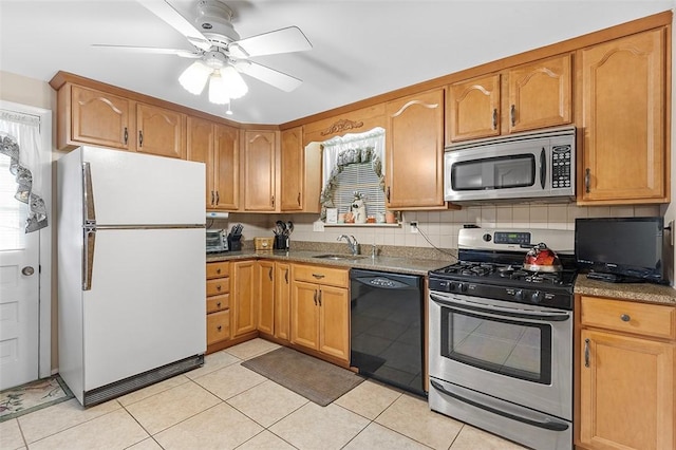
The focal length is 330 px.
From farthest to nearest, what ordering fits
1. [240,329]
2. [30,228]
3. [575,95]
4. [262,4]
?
[240,329]
[30,228]
[575,95]
[262,4]

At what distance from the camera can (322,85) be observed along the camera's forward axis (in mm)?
2666

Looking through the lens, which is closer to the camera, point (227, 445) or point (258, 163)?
point (227, 445)

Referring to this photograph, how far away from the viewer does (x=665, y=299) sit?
5.02ft

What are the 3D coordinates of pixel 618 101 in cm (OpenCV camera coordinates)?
(165, -73, 193)

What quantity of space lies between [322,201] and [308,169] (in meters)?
0.39

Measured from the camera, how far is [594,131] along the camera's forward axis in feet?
6.57

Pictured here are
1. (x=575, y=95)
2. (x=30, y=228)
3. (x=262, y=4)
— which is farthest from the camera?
(x=30, y=228)

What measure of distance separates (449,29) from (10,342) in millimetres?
3791

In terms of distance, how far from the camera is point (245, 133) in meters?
3.73

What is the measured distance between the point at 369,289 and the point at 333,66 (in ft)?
5.54

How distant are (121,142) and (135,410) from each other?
6.84 ft

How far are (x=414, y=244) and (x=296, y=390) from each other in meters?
1.61

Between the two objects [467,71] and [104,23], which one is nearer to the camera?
[104,23]

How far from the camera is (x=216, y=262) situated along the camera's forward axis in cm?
313

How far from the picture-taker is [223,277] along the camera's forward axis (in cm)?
318

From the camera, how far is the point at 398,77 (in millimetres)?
2566

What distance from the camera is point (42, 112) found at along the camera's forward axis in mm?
2582

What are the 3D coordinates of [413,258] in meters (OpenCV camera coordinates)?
(0.70, 0.31, 3.04)

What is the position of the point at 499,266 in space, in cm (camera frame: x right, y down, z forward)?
(119, 31, 242)

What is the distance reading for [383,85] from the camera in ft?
8.87

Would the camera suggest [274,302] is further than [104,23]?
Yes

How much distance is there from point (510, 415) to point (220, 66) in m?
2.61
